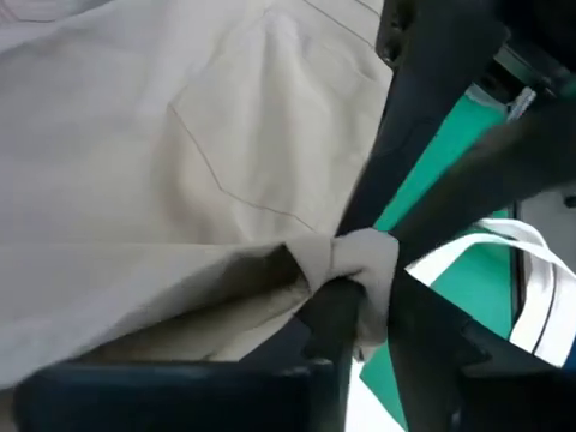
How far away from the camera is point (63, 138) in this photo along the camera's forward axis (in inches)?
9.57

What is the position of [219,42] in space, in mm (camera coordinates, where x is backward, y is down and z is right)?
(-315, -138, -54)

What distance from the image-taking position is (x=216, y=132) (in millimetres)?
279

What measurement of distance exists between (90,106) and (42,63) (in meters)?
0.039

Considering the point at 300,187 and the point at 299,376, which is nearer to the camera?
the point at 299,376

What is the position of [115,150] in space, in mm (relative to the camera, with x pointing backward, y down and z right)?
(-251, -41, -106)

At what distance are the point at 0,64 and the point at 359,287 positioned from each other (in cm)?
26.4

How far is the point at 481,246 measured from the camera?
1.133 ft

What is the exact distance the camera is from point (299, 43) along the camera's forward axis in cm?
34.4

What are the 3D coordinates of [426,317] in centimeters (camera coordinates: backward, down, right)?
(-7.2, 2.0, 2.7)

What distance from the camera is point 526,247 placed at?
0.332 m

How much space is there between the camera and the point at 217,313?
0.160 m

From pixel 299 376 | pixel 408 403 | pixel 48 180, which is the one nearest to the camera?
pixel 299 376

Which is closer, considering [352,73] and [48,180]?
[48,180]

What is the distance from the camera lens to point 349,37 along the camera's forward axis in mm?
375

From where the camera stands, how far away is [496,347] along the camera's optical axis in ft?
0.196

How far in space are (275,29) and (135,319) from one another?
0.878 feet

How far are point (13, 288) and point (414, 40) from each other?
209mm

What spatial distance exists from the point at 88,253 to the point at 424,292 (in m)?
0.188

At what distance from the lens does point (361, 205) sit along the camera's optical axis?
0.115 metres

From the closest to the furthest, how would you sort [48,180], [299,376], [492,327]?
[299,376], [48,180], [492,327]

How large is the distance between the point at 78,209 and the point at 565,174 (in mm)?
231

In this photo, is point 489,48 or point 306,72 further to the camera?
point 306,72
